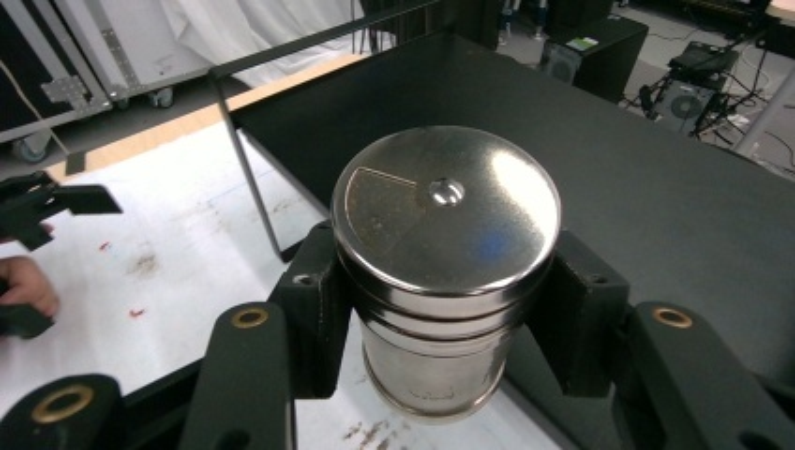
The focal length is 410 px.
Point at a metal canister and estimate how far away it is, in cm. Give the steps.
Position in the image: (445, 203)
Opposite edges: (335, 228), (530, 306)
Span in pixels = sqrt((530 - 335)^2 + (306 - 228)^2) = 210 px
True span ≈ 3.6 cm
Depth = focal length * true span / span in pixels = 410 * 3.6 / 210 = 7.0 cm
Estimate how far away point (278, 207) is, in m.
0.427
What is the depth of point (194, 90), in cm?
184.2
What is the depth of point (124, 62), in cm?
159.5
